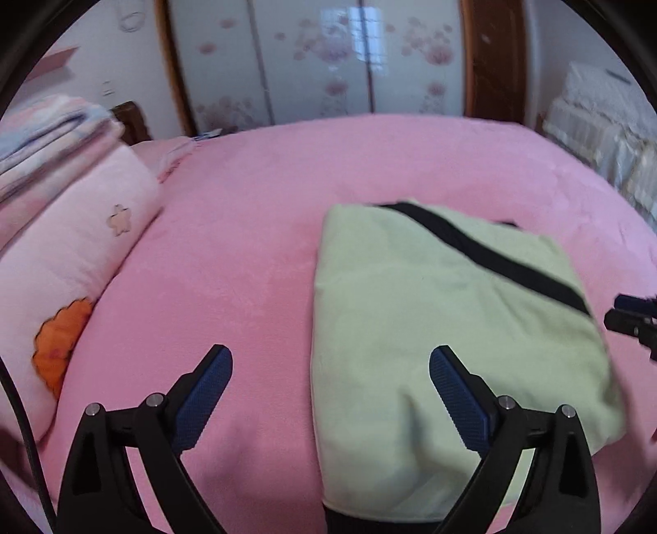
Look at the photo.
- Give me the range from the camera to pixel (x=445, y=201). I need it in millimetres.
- about 389 millimetres
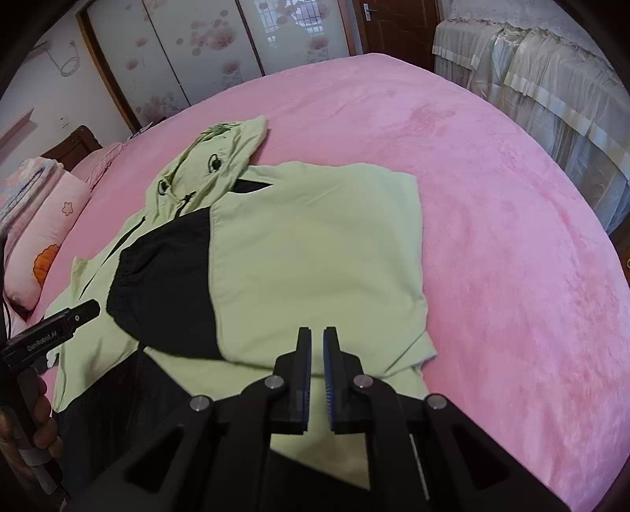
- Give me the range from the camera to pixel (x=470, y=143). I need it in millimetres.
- about 261 millimetres
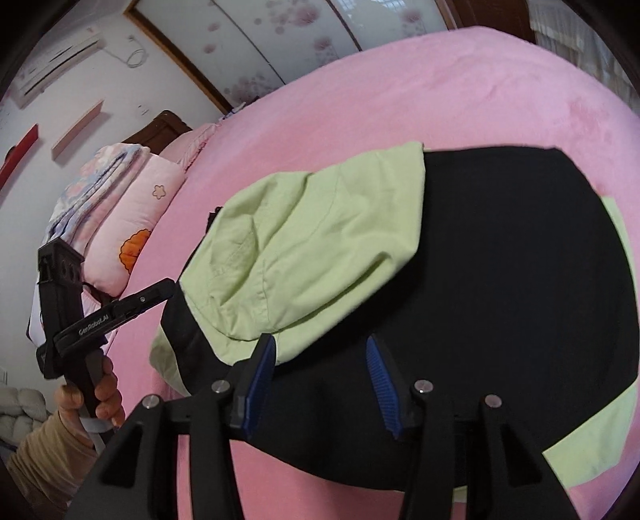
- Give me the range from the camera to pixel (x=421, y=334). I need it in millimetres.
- about 145 millimetres
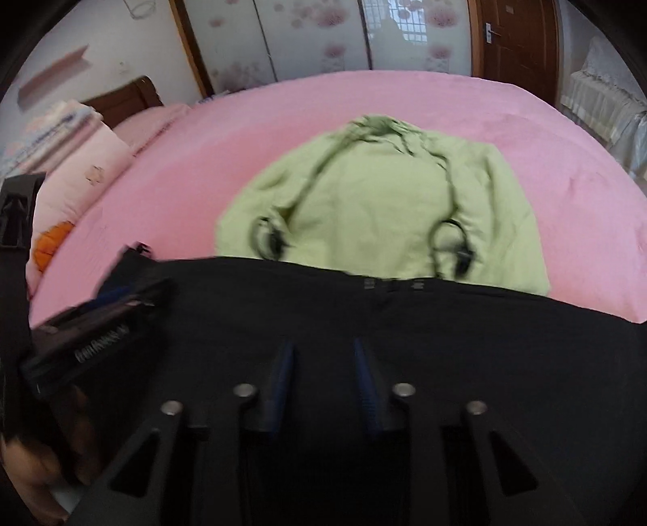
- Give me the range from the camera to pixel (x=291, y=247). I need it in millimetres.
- about 162 millimetres
